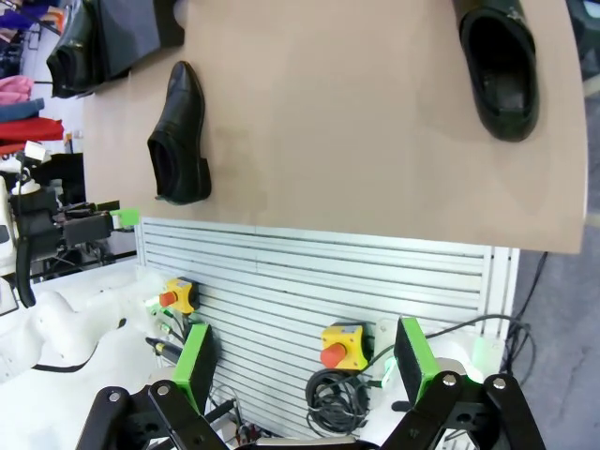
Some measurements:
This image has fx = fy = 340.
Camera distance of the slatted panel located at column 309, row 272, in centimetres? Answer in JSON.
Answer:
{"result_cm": 68.9}
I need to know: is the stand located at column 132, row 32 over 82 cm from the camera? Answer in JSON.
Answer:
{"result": false}
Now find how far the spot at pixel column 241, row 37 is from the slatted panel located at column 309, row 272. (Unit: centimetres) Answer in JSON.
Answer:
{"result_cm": 46.8}
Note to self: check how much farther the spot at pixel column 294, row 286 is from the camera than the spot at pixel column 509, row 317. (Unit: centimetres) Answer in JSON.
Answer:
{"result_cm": 23.4}
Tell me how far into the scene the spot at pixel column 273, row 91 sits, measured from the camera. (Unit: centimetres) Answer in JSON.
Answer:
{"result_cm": 50.0}
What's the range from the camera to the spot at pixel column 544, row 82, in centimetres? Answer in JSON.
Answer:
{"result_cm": 29.8}
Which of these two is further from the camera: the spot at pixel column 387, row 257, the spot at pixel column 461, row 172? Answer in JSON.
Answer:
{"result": "spot at pixel column 387, row 257"}
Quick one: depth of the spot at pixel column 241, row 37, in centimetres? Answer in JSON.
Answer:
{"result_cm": 51.5}
